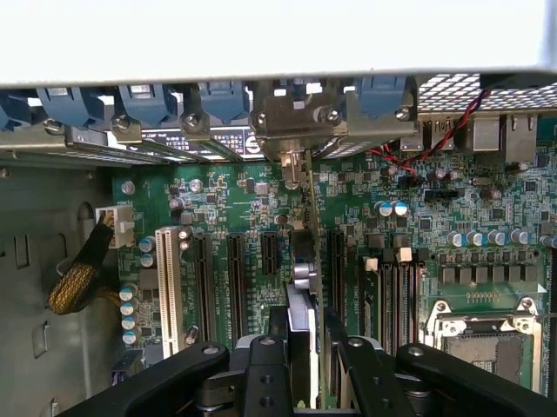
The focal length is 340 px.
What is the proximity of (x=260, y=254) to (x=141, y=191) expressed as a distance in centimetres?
8.3

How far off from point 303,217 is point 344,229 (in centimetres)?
2.7

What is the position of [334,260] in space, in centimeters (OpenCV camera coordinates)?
(3.5, 2.9, 21.0)

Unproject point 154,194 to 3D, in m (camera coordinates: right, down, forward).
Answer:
(-0.076, -0.011, 0.210)

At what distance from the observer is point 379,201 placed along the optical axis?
0.211 m

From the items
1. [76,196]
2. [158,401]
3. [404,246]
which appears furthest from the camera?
[404,246]

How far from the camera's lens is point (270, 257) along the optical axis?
0.210 meters

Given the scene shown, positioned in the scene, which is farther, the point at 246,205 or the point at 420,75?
the point at 246,205

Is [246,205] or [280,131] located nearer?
[280,131]

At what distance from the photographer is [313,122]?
0.328ft

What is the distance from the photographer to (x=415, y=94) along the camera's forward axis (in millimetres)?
99

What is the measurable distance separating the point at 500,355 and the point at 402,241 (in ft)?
0.331

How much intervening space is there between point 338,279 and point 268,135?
0.135 metres

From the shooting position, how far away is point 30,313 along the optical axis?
0.488ft

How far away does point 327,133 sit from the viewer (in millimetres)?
101

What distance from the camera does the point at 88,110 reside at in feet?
0.290

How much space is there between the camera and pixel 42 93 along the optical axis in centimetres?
8.4

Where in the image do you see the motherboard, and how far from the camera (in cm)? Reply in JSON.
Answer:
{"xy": [218, 209], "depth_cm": 21.1}
